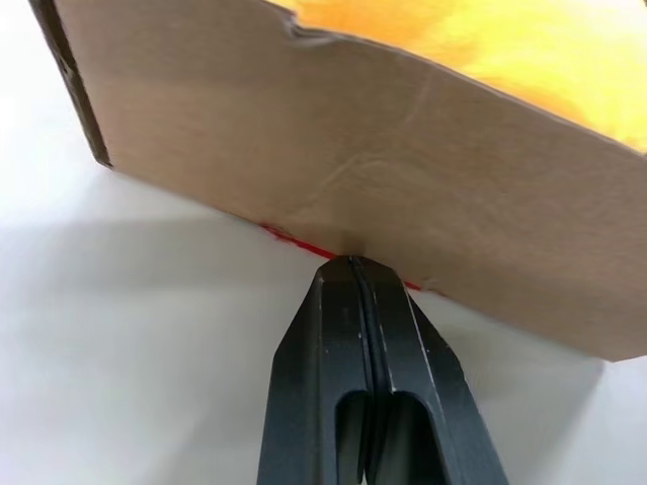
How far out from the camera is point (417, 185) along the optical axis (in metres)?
0.07

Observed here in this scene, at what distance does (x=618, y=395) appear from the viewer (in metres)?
0.11

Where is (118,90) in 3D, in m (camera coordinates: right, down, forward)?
(-0.035, -0.026, 0.068)

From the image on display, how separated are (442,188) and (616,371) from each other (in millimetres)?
96

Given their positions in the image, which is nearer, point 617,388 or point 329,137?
point 329,137

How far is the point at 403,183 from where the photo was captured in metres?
0.07

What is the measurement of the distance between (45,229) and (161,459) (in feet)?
0.19

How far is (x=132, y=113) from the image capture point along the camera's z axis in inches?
2.87

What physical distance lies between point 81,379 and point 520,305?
99mm

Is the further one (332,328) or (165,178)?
(165,178)

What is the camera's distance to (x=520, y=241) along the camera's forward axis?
0.242 feet

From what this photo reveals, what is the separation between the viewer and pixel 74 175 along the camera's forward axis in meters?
0.10

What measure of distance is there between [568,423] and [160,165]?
0.12m

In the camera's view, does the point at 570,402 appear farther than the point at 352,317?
Yes

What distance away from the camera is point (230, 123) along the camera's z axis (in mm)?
66

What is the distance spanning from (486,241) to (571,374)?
66mm

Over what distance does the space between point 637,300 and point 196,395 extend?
94 mm

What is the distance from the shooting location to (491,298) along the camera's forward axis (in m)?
0.10

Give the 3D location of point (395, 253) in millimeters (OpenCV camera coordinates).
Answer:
(16, 2, 89)

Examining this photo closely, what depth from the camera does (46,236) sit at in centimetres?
9.2

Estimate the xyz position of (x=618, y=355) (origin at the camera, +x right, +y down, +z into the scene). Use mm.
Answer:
(83, 32, 111)
